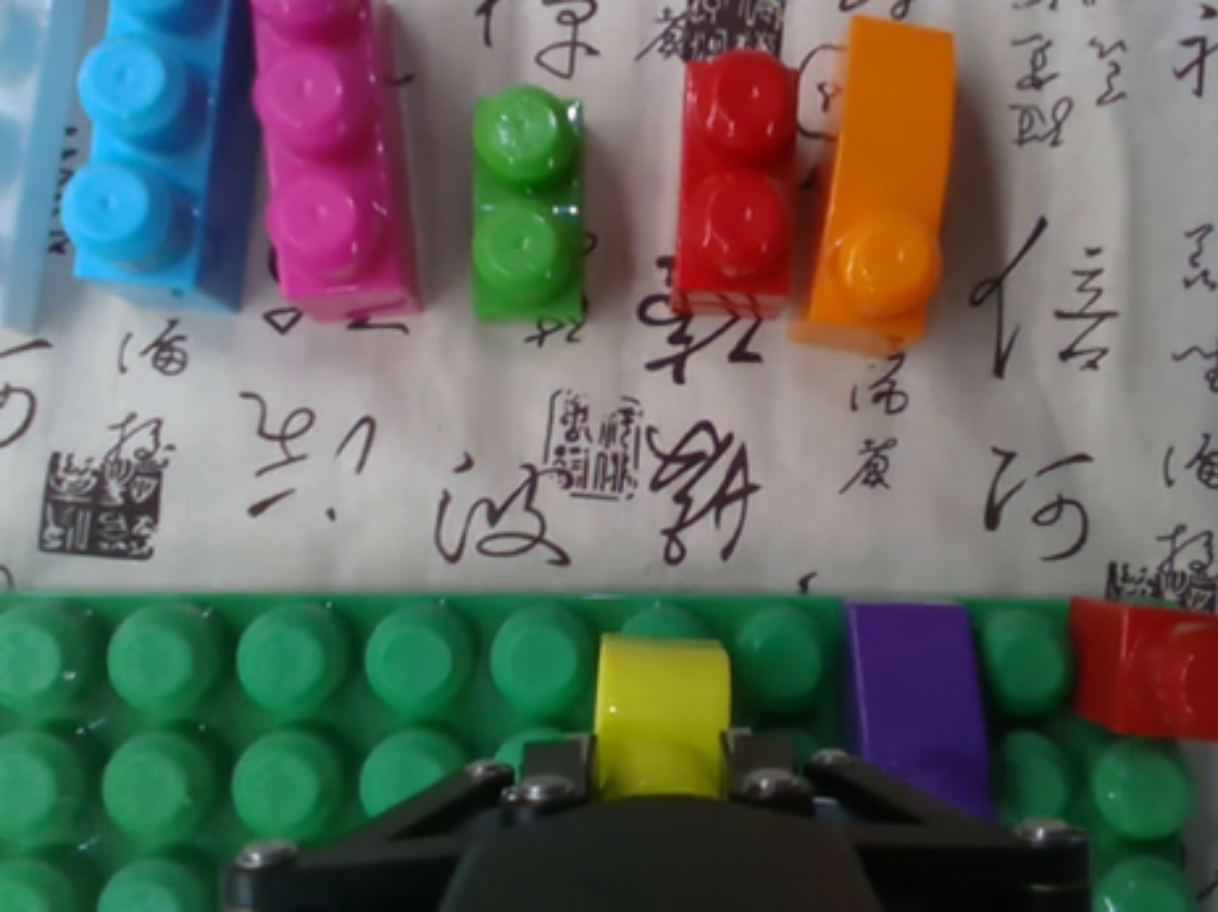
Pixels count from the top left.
In the real world, the longest dimension of the green block at (x=527, y=124) is about six centimetres.
The green block at (x=527, y=124) measures three centimetres across.
